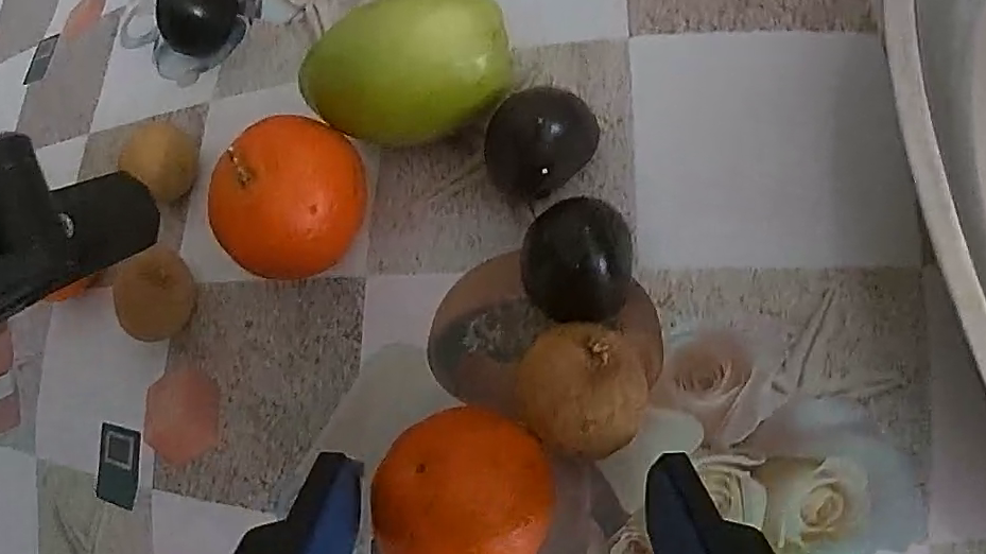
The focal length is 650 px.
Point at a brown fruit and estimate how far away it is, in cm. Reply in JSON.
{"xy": [580, 374], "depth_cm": 11.8}
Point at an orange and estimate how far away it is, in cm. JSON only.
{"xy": [461, 492], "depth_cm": 11.3}
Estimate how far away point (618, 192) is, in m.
0.147
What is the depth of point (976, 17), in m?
0.124
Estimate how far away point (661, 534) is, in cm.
10.6
